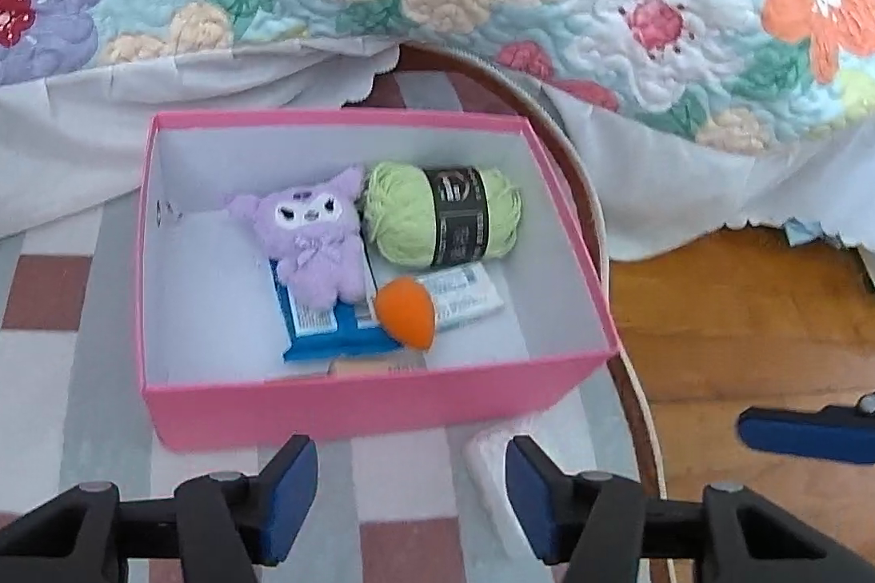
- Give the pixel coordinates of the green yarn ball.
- <441, 213>
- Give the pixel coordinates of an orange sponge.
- <409, 313>
